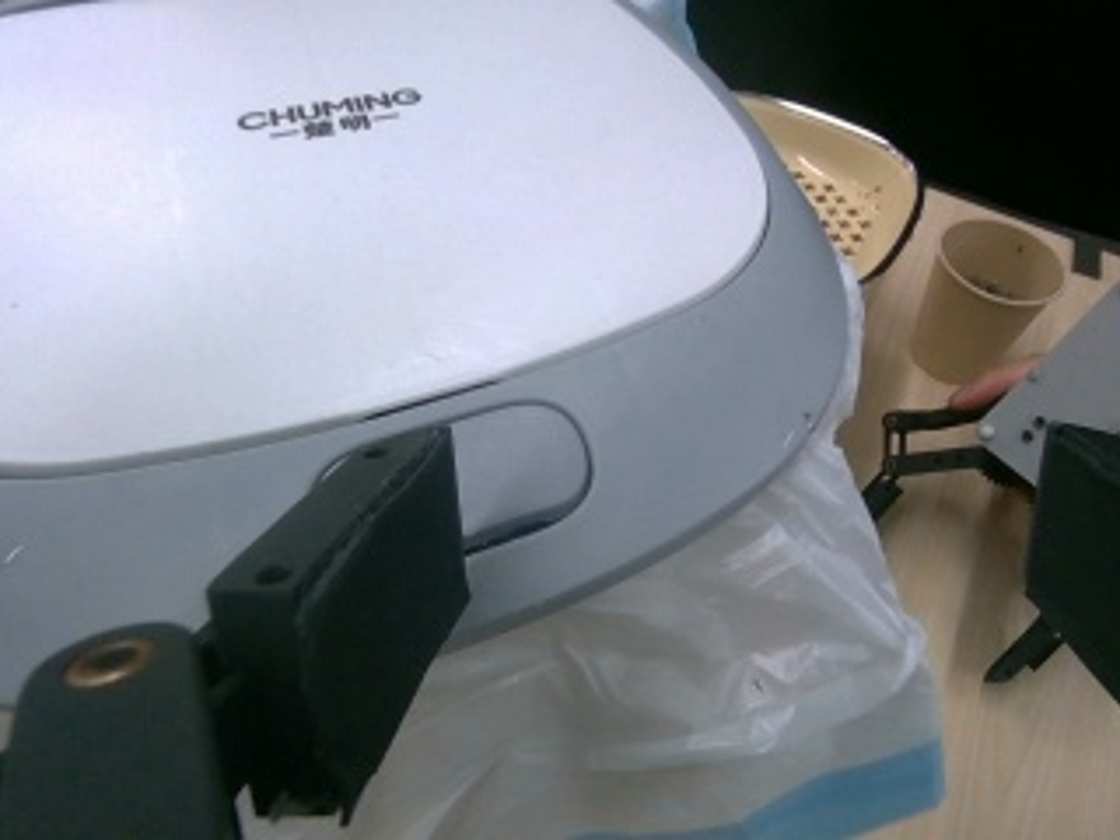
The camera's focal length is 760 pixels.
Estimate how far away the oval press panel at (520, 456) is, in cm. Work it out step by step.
Actual size ≈ 2.1 cm
Edges: (515, 406), (529, 531)
Size in the image = √((529 − 515)² + (531 − 406)²) = 126 px
Distance from the camera = focal length × actual size / size in the image = 760 × 2.1 / 126 = 12.7 cm
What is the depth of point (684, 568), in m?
0.137
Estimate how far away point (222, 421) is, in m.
0.120
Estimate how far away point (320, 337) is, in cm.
13.2
